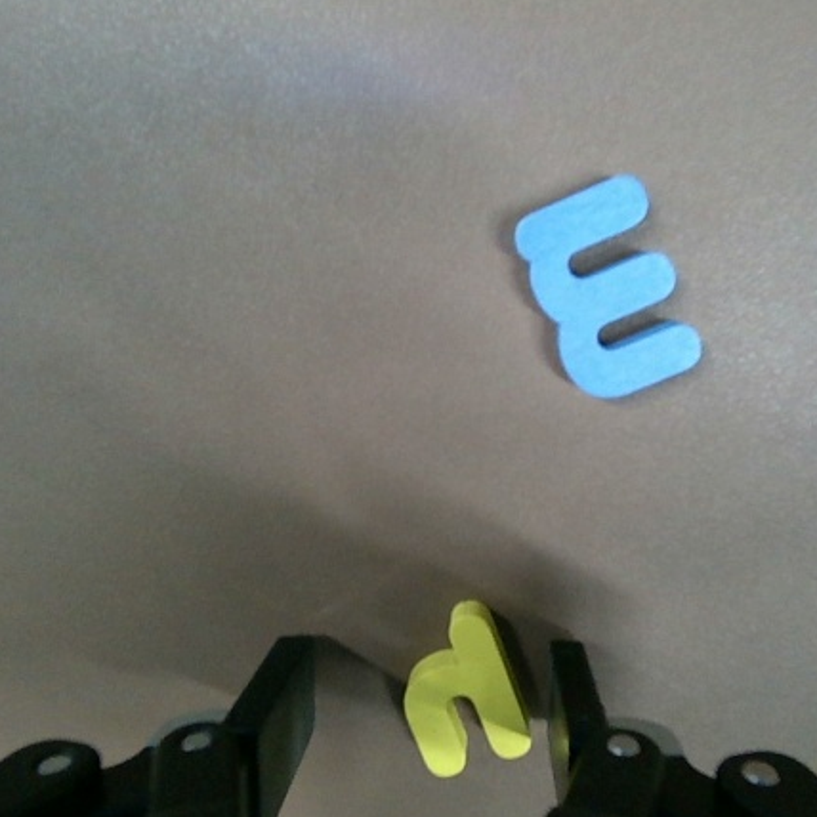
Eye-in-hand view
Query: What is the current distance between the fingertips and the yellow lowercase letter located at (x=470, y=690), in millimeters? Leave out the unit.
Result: 19
